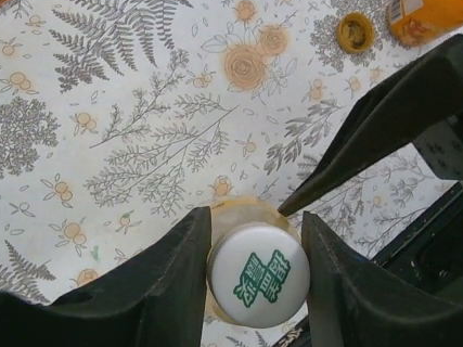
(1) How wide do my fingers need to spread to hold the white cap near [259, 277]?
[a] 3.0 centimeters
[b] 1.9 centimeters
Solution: [a]
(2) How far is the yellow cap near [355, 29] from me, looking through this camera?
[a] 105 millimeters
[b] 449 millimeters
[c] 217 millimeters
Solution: [b]
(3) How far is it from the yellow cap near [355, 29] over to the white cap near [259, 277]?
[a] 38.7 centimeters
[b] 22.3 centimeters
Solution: [a]
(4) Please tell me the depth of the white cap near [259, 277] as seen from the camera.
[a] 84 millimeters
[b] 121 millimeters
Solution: [b]
